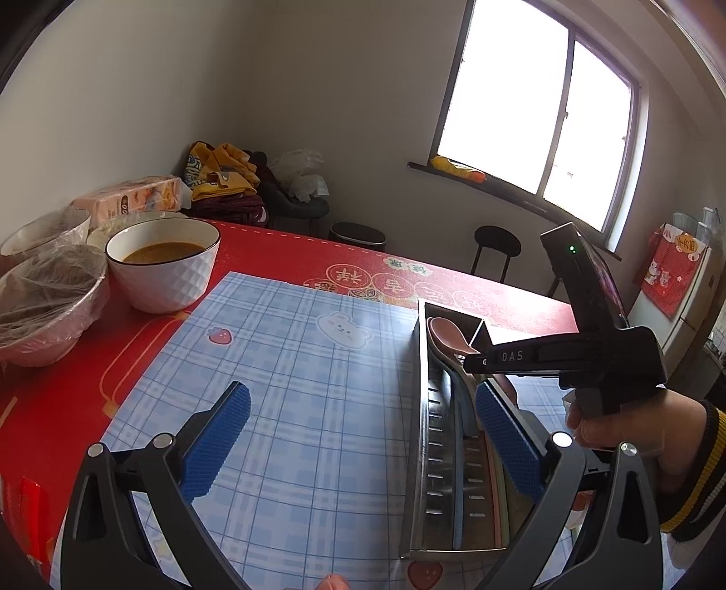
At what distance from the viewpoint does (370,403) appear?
23.3cm

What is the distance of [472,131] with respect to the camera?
1120 millimetres

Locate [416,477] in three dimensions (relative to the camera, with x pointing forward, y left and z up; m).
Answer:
(0.140, -0.033, -0.104)

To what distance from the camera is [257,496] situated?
13.9cm

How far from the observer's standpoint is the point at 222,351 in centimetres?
24.1

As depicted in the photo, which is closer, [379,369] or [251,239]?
[379,369]

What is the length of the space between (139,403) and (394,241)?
120.1 cm

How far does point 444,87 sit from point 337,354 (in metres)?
1.244

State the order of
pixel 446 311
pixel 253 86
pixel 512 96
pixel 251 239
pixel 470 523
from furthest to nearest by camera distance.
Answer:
pixel 512 96 > pixel 253 86 > pixel 251 239 > pixel 446 311 > pixel 470 523

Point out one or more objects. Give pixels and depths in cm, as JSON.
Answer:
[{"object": "tray", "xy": [420, 435], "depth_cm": 16.7}, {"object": "tissue pack", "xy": [130, 202], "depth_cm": 38.5}]

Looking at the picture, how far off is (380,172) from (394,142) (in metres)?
0.150

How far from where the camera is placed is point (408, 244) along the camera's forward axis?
1267 millimetres

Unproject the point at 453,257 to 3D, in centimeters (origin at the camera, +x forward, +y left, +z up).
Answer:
(129.3, -44.8, 21.6)

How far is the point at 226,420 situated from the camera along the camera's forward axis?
0.277 ft

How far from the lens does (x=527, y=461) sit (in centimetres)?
6.2

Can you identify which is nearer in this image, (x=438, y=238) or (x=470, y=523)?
(x=470, y=523)

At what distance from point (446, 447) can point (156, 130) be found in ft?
2.942

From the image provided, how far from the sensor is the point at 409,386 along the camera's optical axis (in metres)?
0.262
